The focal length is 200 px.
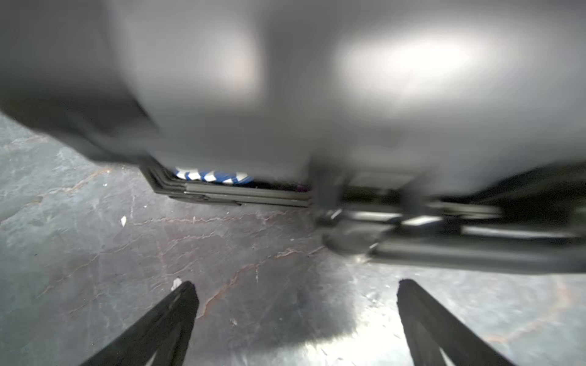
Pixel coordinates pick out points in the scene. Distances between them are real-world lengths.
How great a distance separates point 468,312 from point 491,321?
0.65 inches

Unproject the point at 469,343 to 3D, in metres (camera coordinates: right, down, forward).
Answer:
(0.051, 0.046, 0.060)

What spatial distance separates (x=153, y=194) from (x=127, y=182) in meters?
0.023

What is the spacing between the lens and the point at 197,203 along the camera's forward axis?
15.0 cm

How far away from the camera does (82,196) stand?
0.151 meters

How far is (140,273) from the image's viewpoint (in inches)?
5.52

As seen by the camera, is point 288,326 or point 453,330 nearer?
point 453,330

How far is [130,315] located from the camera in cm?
13.4

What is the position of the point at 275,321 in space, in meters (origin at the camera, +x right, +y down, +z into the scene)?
(-0.013, 0.090, 0.136)

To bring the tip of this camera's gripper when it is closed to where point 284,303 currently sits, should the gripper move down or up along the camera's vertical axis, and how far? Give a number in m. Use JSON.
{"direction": "down", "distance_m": 0.029}

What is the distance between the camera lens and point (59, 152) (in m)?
0.158

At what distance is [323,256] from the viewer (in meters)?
0.147

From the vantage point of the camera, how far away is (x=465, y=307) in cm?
14.2

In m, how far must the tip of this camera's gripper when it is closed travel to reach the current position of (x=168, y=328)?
0.051

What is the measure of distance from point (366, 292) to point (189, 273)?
0.405ft

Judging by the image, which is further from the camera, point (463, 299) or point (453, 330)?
point (463, 299)

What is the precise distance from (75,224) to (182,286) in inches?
4.90

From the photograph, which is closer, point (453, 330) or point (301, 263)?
point (453, 330)

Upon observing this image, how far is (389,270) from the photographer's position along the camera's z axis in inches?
5.75

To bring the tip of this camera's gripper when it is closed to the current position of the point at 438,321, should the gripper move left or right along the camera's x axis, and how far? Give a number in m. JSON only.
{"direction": "right", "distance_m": 0.048}

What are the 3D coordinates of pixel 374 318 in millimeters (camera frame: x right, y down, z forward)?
(53, 90, 139)

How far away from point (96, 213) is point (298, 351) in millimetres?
168

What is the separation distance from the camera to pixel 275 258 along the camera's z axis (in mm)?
145

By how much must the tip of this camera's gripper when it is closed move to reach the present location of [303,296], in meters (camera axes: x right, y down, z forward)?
(0.005, 0.025, 0.045)

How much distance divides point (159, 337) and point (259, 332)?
79 millimetres
